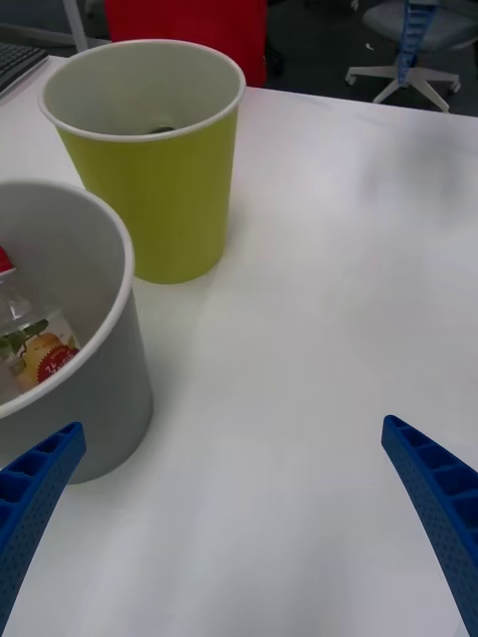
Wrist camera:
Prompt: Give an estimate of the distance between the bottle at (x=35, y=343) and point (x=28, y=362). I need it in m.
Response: 0.018 m

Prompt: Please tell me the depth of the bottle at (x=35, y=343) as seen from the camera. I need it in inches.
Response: 12.8 in

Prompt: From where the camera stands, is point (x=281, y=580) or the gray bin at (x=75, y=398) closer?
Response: The gray bin at (x=75, y=398)

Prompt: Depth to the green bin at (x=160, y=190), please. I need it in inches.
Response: 15.5 in

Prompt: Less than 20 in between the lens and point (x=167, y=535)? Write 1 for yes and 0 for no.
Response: 1

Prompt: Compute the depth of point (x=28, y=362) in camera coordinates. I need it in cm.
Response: 32.8 cm

